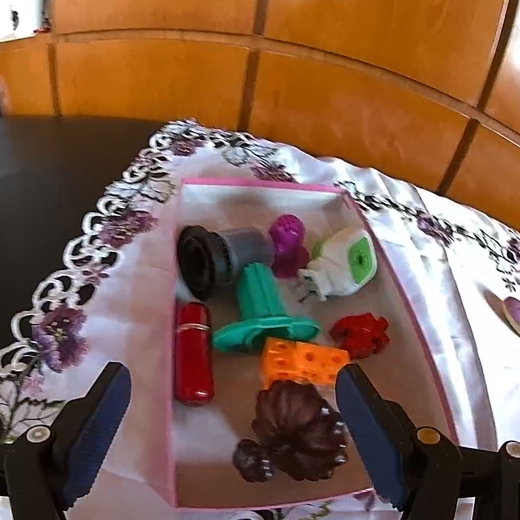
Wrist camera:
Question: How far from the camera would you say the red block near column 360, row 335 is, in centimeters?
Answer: I'd say 24.0 centimeters.

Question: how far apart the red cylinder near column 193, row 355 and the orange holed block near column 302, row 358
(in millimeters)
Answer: Straight line: 72 millimeters.

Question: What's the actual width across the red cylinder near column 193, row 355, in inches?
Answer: Close to 1.0 inches.

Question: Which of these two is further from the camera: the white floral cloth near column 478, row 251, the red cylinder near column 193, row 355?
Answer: That would be the white floral cloth.

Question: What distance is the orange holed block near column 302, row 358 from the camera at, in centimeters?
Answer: Its depth is about 21.4 centimeters.

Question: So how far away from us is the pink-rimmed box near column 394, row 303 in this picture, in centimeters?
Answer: Close to 26.6 centimeters.

